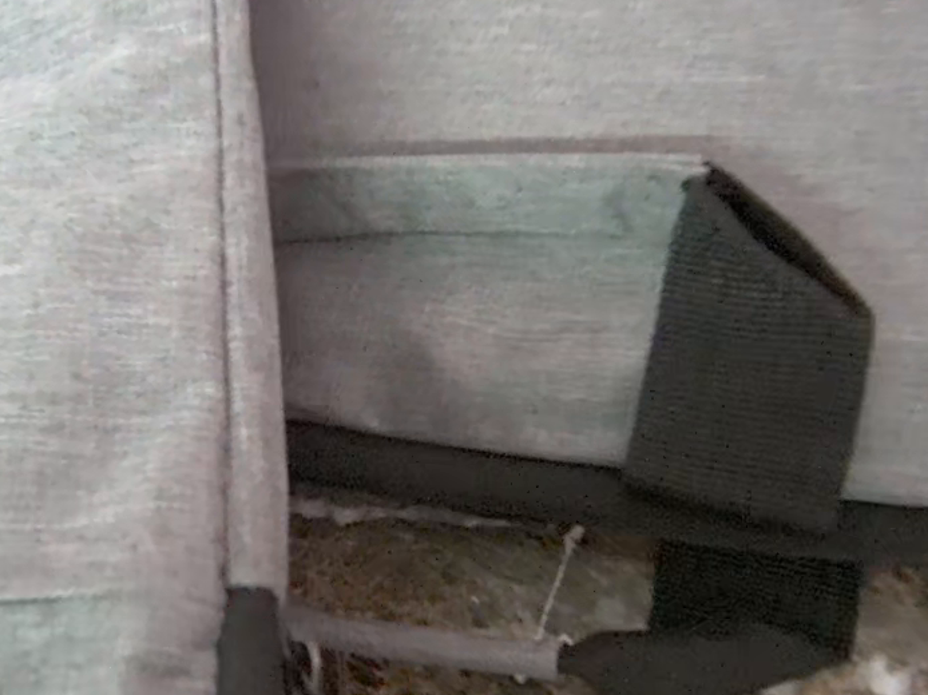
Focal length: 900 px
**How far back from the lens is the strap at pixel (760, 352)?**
167 millimetres

